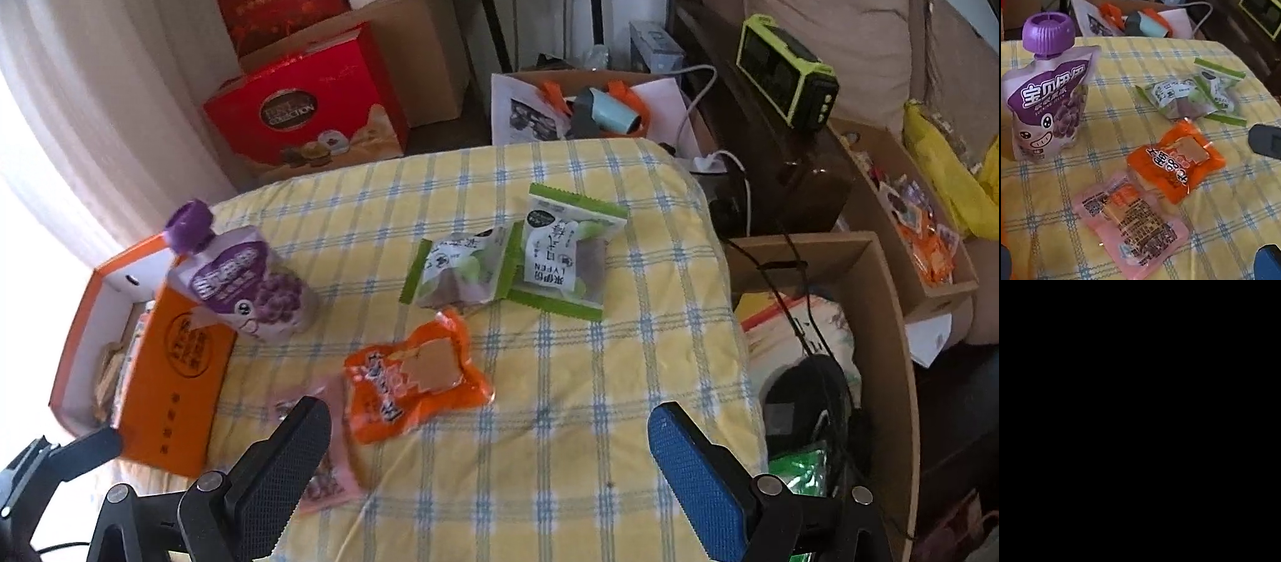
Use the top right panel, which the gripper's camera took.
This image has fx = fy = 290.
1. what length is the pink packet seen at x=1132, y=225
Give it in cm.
7.7 centimetres
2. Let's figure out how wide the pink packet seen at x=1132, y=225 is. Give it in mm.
54 millimetres
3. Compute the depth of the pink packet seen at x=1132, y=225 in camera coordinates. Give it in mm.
211 millimetres
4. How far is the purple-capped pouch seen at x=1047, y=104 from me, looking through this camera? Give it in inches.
7.8 inches
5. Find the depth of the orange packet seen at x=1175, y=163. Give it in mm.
245 millimetres
